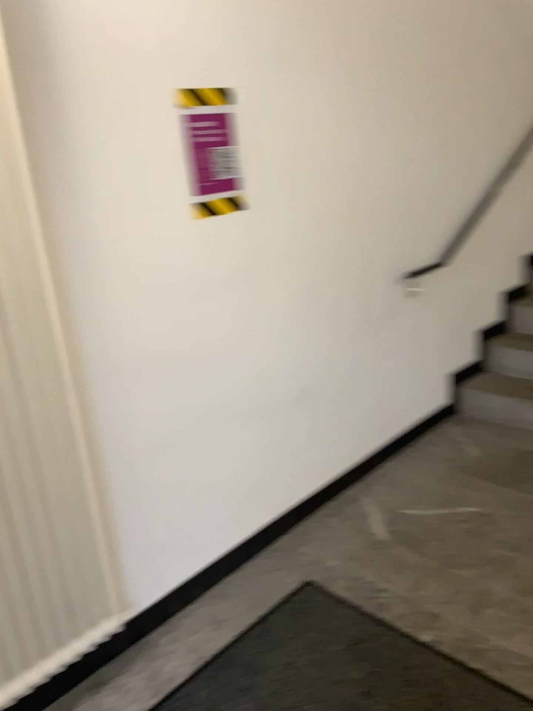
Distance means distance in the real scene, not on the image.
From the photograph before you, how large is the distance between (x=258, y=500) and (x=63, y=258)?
1.16 m

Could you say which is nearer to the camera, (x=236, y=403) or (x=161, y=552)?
(x=161, y=552)

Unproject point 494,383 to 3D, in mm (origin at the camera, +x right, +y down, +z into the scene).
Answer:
(1243, 193, 3189)

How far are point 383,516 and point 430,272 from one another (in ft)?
3.85

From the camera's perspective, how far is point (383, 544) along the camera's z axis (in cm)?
222

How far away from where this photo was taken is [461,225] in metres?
2.95

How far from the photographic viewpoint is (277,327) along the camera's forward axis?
2137 mm

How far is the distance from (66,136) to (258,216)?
71 centimetres

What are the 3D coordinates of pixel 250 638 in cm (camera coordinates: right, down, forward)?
(-5, 90, 182)

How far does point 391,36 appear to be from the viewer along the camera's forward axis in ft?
7.67

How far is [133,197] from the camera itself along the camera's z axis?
1.65m

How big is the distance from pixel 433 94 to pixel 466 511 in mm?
1803

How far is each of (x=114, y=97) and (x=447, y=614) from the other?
1819 mm

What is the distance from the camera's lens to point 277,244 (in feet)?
6.80

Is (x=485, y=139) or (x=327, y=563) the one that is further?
(x=485, y=139)

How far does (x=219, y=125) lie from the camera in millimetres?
1815

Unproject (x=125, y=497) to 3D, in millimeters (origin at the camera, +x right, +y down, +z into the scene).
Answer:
(-425, 453, 1779)

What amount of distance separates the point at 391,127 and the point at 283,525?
5.51ft

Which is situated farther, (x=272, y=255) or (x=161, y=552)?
(x=272, y=255)

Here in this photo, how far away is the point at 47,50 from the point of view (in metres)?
1.41

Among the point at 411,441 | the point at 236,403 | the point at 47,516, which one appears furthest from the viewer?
the point at 411,441

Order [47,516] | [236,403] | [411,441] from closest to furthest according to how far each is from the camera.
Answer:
[47,516], [236,403], [411,441]

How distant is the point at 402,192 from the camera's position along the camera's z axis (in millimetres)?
2553
